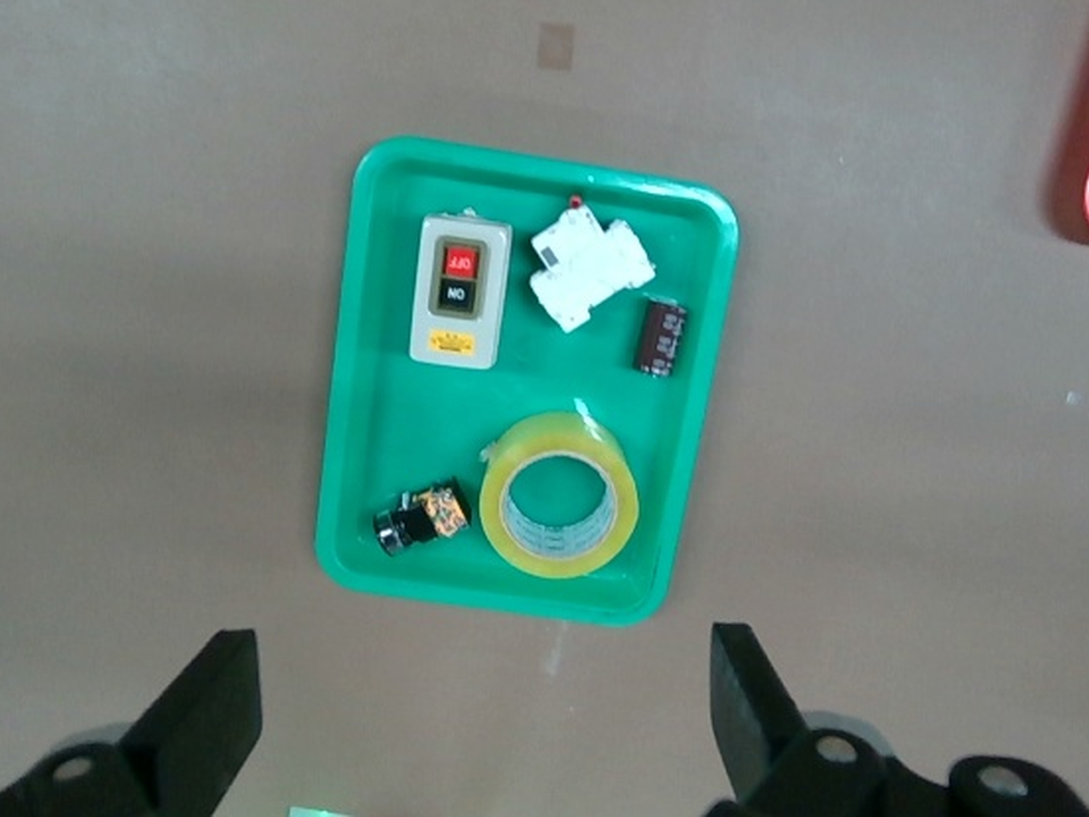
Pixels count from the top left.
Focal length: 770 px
When grasped by the same hand, would the tape stick out further from the fingers than the green tray at [409, 423]?
no
Which of the tape or the green tray at [409, 423] would a compact lightbox less easily hold for photographing?
the green tray
